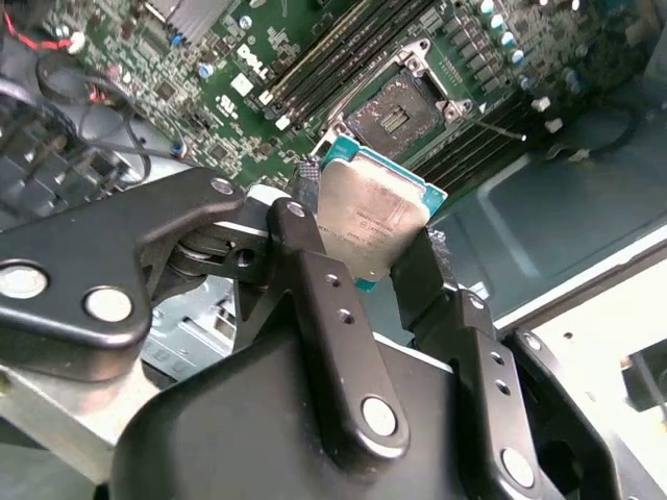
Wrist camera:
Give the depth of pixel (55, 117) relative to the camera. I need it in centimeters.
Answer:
The depth is 24.9 cm.
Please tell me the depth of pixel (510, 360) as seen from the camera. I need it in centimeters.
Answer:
The depth is 9.5 cm.
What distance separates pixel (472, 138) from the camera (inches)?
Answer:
Around 12.7 in.
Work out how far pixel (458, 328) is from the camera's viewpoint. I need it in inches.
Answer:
4.2 in or so.
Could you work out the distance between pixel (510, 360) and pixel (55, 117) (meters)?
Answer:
It comes to 0.281 m.
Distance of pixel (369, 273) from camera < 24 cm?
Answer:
yes
